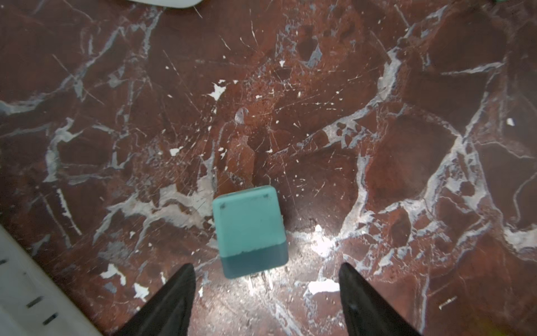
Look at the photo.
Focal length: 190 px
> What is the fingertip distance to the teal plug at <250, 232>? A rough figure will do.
Approx. 1 in
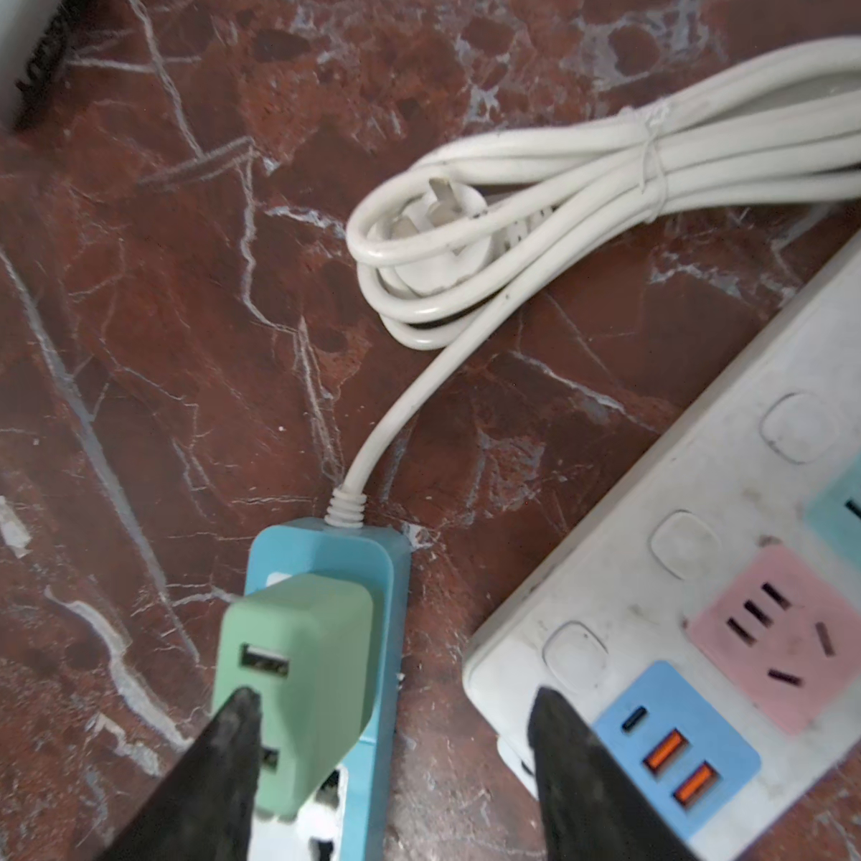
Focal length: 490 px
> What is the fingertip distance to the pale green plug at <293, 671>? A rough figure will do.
Approx. 1 in
